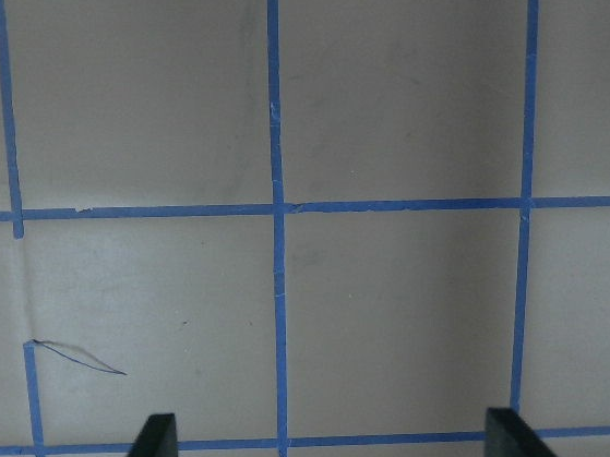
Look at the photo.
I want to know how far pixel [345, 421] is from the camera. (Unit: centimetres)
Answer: 51.6
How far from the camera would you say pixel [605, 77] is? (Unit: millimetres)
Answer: 486
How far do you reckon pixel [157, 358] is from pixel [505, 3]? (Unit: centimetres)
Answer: 46.9
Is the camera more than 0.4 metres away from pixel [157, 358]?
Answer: Yes
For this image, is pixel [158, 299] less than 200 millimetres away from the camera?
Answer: No
